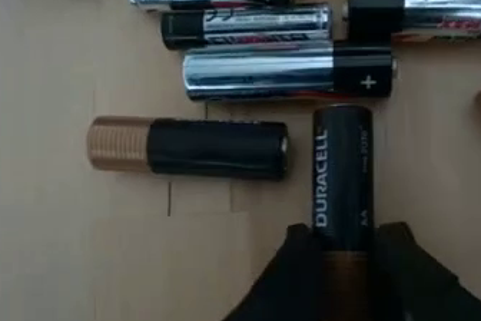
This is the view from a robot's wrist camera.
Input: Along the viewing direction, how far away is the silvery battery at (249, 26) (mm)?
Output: 99 mm
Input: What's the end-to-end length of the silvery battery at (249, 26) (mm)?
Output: 38 mm
